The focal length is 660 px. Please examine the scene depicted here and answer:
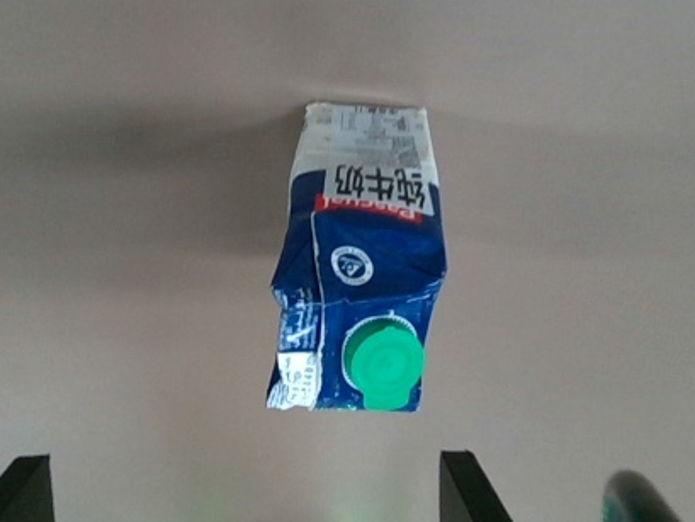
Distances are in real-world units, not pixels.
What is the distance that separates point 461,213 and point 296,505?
1.078ft

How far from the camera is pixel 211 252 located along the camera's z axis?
0.47 metres

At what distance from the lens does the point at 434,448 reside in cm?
57.4

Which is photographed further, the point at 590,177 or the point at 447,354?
the point at 447,354

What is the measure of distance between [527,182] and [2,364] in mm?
434

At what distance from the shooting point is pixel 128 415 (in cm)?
55.5

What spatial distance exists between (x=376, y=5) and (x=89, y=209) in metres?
0.24

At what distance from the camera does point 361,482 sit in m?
0.60

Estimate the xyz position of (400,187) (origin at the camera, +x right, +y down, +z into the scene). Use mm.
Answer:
(24, -34, 308)

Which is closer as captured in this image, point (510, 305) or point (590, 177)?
point (590, 177)

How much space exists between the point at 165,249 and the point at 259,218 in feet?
0.24

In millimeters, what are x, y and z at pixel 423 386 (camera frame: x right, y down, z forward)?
(60, 100, 537)

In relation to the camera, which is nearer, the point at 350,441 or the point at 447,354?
the point at 447,354

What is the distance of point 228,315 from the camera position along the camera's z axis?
0.50 m

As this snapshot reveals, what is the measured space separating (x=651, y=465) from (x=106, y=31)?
54.5 centimetres

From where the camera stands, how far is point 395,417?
1.824ft

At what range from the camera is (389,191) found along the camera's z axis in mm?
302

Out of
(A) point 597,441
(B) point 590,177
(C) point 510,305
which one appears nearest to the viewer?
(B) point 590,177

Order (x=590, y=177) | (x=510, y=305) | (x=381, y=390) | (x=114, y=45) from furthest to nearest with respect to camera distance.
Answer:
(x=510, y=305), (x=590, y=177), (x=114, y=45), (x=381, y=390)

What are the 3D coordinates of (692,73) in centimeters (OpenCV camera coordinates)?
(20.6, -11.2, 40.5)

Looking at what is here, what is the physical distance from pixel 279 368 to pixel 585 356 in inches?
13.10

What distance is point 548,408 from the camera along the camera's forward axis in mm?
549

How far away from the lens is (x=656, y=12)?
0.39 metres
